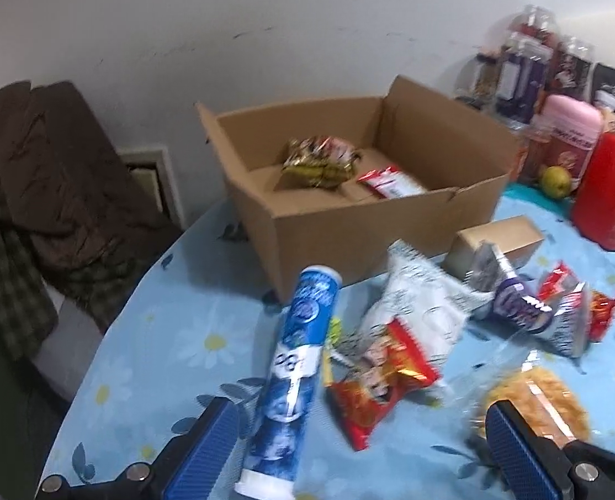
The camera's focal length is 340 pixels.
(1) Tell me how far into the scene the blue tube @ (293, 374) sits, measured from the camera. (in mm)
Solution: 176 mm
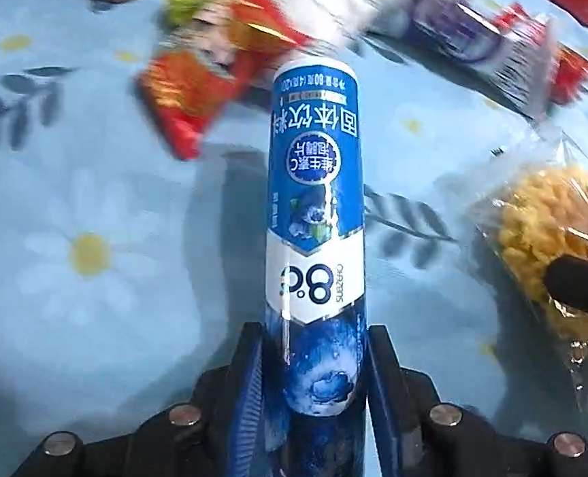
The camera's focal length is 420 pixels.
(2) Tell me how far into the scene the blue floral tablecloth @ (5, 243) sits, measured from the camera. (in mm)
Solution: 126 mm
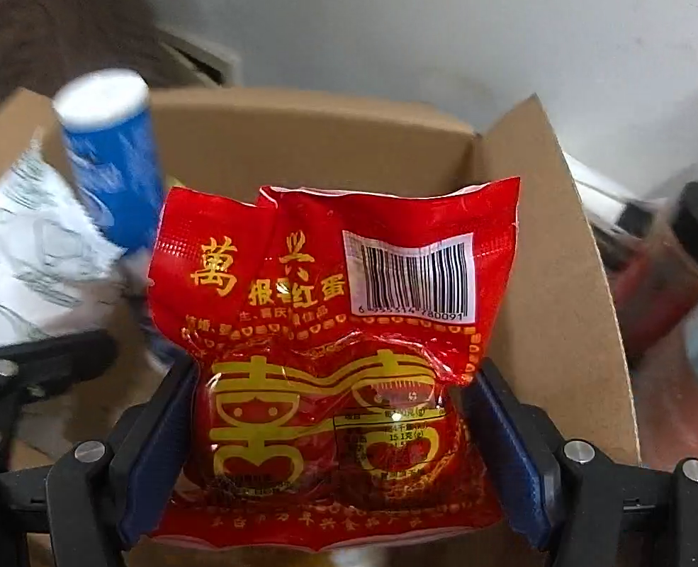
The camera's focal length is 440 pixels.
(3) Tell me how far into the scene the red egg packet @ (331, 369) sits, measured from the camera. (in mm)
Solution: 95 mm
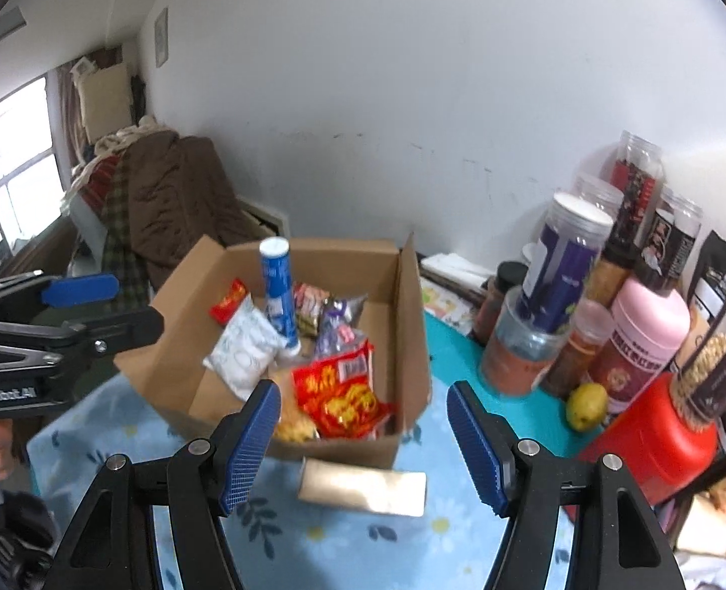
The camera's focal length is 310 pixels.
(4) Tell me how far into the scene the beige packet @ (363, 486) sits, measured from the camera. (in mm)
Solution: 206 mm
